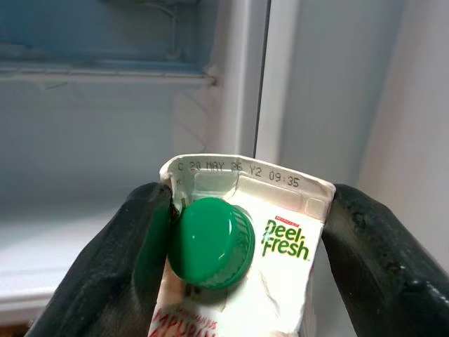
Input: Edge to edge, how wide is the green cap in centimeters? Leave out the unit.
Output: 2.7
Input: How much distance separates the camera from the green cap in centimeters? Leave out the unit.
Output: 8.5
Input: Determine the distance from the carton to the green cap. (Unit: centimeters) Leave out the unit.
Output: 2.0
